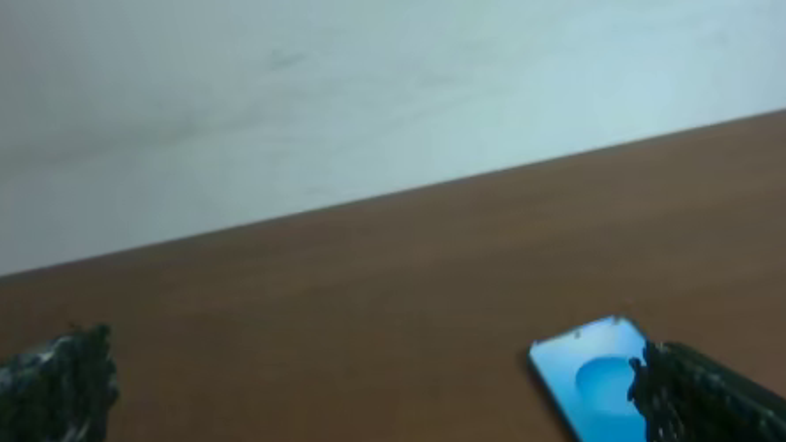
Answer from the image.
side shift to align with the phone located at (580, 359): Right: 125 mm
